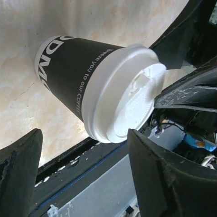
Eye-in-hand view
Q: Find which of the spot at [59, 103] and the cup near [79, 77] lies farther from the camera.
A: spot at [59, 103]
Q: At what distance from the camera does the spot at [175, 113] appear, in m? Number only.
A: 0.568
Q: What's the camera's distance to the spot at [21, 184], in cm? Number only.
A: 9.6
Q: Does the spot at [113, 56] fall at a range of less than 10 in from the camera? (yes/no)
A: yes
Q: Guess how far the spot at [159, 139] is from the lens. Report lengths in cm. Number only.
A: 68.9
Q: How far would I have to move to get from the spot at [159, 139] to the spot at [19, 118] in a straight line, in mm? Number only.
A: 548
